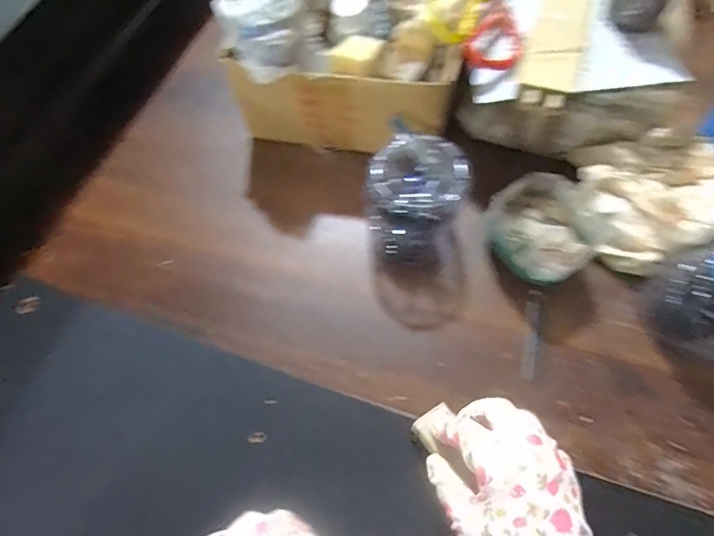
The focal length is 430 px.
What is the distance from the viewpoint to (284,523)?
306 millimetres

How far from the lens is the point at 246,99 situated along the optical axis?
0.571 meters

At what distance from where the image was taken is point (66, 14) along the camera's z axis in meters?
0.482

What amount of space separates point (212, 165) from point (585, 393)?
0.506 metres

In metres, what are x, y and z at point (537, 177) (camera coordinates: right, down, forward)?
(0.186, -0.093, 0.443)

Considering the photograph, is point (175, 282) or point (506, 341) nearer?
point (506, 341)

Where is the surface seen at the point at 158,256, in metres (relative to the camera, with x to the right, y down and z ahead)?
(-0.233, -0.013, 0.504)

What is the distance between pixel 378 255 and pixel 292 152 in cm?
18.6

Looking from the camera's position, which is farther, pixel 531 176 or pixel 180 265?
pixel 180 265

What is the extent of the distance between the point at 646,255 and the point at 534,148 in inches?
6.69

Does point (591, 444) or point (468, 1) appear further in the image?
point (468, 1)

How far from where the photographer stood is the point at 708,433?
1.308ft

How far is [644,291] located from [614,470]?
0.605 ft

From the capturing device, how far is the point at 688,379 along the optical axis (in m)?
0.411

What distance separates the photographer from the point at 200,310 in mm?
472

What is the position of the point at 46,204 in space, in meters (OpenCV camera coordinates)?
(-0.366, -0.075, 0.509)

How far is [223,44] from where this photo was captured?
1.497 feet

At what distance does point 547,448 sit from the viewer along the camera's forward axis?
27.4cm

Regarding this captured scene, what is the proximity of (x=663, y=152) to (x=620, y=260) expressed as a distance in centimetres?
11.9

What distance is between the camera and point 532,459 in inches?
10.22

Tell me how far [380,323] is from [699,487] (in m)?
0.319
